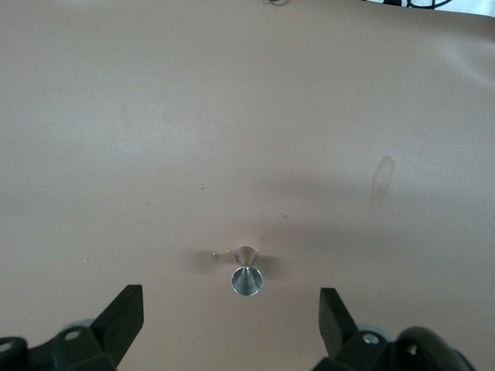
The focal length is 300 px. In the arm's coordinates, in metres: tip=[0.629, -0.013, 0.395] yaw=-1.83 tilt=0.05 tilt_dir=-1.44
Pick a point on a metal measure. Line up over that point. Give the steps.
Metal measure: at (246, 280)
Going straight down, the gripper lands at: (234, 207)
Offset right in the image ≈ 0.017 m
Offset up in the image ≈ -0.105 m
Image right, in the arm's axes = (cos(yaw), sin(yaw)) = (cos(-1.83), sin(-1.83)) = (-0.256, -0.967)
Image up, in the arm's axes = (-sin(yaw), cos(yaw)) = (0.967, -0.256)
Move = offset right · image right + offset up · image up = 0.017 · (-0.256, -0.967) + (-0.105) · (0.967, -0.256) = (-0.106, 0.010) m
New position = tip + move = (0.629, -0.013) + (-0.106, 0.010) = (0.523, -0.003) m
Length of the move = √((-0.106)² + 0.010²) = 0.106 m
Lined up to begin with (within 0.02 m)? 0.106 ≥ 0.02, so no
